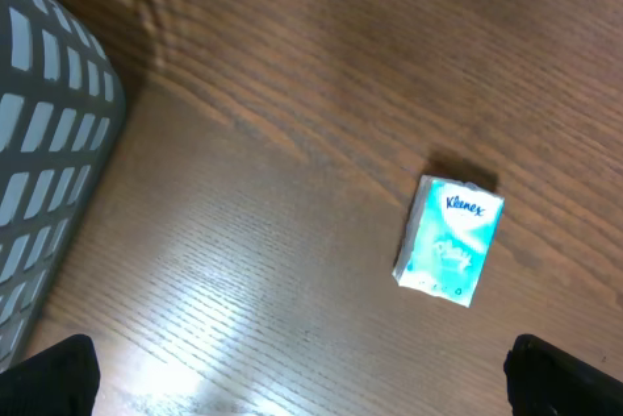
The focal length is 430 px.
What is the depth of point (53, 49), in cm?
18.0
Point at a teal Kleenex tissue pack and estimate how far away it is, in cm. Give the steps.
Pixel: (456, 209)
Opposite edges: (429, 293), (465, 184)
Size in pixels = √((465 - 429)² + (293 - 184)²) = 115 px
Actual size ≈ 7.3 cm
Distance from the camera = focal length · actual size / size in pixels = 430 · 7.3 / 115 = 27.3 cm
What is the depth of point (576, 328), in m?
0.307
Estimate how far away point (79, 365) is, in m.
0.091
